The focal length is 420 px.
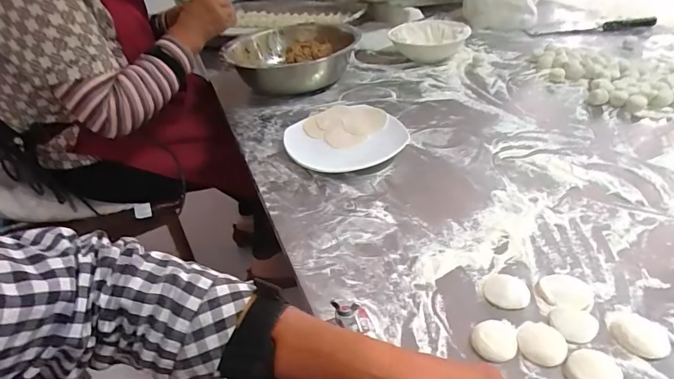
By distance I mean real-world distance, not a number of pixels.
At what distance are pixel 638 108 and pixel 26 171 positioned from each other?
1097 mm

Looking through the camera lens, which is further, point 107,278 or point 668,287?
point 668,287

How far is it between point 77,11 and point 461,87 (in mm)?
650

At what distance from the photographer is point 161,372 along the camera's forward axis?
0.918 ft

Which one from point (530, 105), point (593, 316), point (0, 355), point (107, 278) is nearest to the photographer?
point (0, 355)

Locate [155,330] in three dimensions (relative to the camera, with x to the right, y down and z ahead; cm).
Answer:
(-11.9, 9.2, 27.3)

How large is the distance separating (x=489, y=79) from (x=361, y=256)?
0.53 metres

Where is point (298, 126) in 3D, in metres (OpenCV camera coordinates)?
(-0.065, -0.106, 0.704)

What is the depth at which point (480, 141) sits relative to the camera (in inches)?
25.19

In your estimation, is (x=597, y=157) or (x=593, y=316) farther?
(x=597, y=157)

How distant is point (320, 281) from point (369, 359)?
0.20 metres

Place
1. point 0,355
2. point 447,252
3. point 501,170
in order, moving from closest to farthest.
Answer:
point 0,355
point 447,252
point 501,170

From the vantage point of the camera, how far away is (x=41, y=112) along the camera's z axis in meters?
0.73

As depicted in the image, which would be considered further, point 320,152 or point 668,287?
point 320,152

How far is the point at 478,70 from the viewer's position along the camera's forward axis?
0.86 m

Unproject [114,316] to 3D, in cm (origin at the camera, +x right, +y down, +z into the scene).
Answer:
(-14.4, 8.2, 27.1)

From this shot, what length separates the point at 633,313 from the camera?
1.238ft

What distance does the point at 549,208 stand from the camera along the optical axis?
0.51 meters

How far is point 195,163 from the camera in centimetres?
87.1

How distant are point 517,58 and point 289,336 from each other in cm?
83.5

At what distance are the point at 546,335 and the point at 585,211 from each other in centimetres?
19.8

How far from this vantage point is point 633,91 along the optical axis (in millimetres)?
682

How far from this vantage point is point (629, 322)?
1.206 ft
